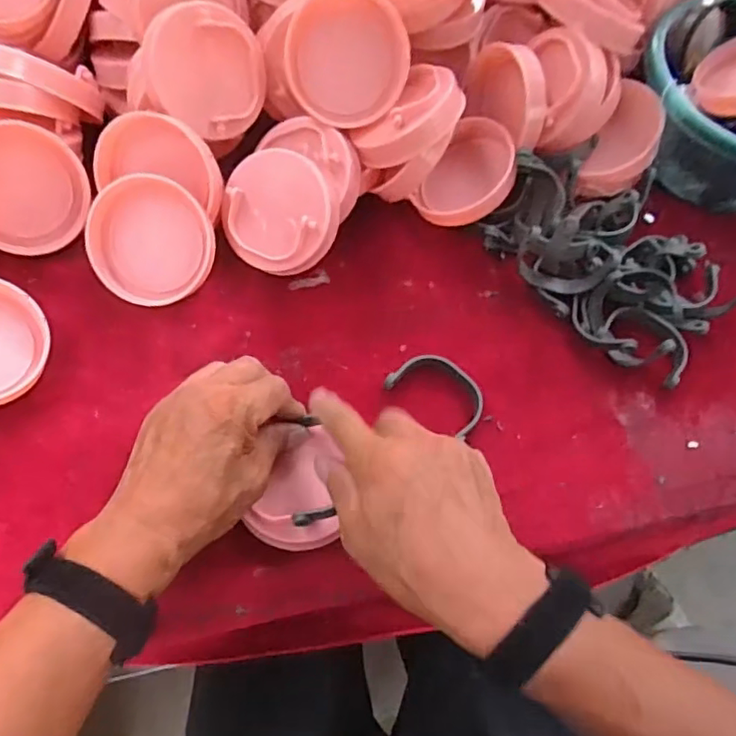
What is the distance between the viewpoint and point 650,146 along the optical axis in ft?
1.708

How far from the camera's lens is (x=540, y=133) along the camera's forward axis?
0.517 meters

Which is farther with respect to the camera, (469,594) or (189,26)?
(189,26)

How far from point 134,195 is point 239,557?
27.4 centimetres

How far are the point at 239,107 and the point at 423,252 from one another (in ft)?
0.620

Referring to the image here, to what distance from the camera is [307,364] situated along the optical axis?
0.465 meters

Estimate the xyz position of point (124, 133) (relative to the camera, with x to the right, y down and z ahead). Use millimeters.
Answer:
(-185, -176, 461)

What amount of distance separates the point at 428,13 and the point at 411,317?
23.2 cm

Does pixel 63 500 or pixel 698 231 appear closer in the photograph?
pixel 63 500

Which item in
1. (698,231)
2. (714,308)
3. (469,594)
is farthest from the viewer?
(698,231)

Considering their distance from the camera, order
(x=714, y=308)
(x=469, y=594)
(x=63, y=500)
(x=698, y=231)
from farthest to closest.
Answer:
(x=698, y=231), (x=714, y=308), (x=63, y=500), (x=469, y=594)

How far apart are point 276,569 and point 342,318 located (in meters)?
0.207

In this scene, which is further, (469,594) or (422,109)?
(422,109)

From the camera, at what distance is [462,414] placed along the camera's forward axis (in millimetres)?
449

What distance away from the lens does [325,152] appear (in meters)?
0.476

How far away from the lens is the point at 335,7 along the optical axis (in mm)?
465

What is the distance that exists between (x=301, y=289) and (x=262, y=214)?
0.066m

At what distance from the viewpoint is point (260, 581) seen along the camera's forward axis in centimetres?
38.5

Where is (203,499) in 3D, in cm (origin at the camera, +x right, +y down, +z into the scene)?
(-9.3, 7.4, 32.6)

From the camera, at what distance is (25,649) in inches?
10.14

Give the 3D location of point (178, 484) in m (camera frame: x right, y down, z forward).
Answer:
(-0.106, 0.065, 0.324)

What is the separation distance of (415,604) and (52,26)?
21.02 inches

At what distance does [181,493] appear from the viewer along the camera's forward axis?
322mm
